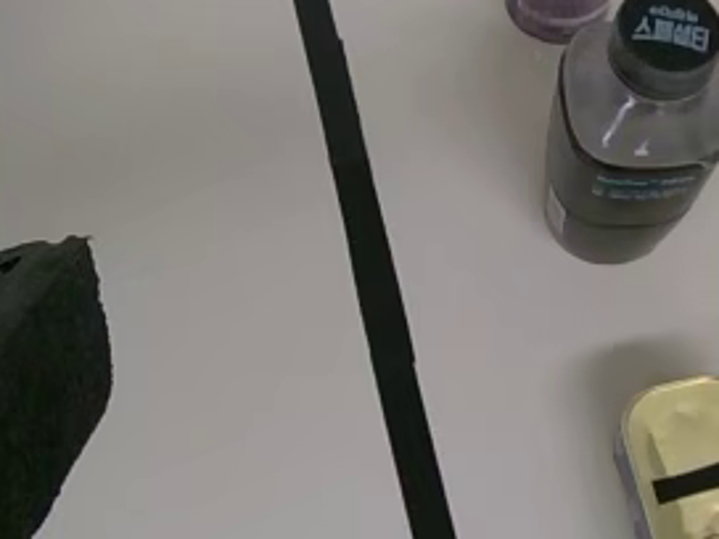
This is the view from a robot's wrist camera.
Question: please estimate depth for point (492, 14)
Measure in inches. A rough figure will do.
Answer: 22

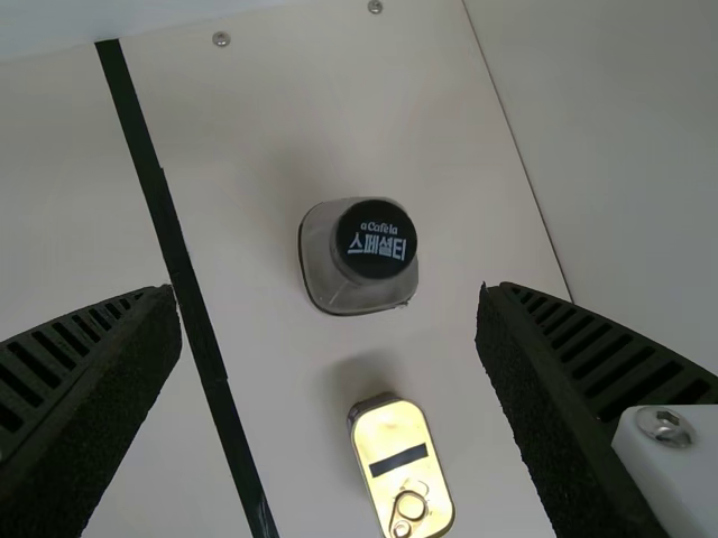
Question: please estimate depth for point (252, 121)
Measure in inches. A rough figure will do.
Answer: 14

